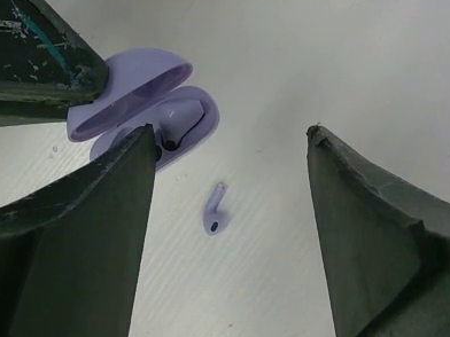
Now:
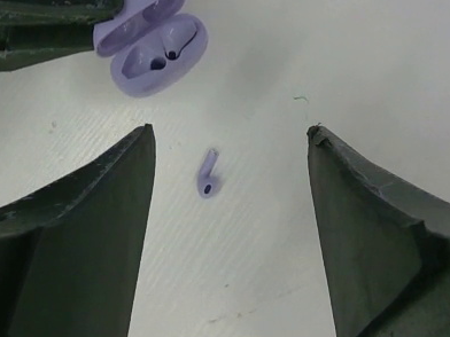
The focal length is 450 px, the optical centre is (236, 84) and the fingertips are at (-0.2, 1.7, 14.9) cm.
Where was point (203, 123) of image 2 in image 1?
[211, 154]
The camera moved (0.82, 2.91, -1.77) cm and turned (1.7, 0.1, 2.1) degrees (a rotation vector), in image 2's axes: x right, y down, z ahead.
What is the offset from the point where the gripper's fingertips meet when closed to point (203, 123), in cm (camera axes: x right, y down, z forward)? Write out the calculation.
Match in image 1: (211, 154)
Lens distortion: small
Corrected for the turn = (211, 154) rotated by (-1.7, -0.1, -2.1) degrees = (213, 169)
Shift in y = 169 - 123 = 46 px
Pixels from centre = 169 - 84 = 85 px
Depth = (focal length * move down - pixels from centre * move ahead) / shift = (450 * 2.91 - 85 * (-1.77)) / 46 = (1309.5 - (-150.45)) / 46 = 1459.95 / 46 = 31.7 cm
Right of the camera = (x - centre x) * depth / focal length = (203 - 236) * 31.7 / 450 = -2.3 cm
Down from the camera = (y - centre y) * depth / focal length = (123 - 84) * 31.7 / 450 = 2.7 cm
Offset = (right, down, depth) - fingertips = (-2.3, 2.7, 31.7) - (-0.2, 1.7, 14.9) = (-2.1, 1.0, 16.8) cm
Between the fingers? no
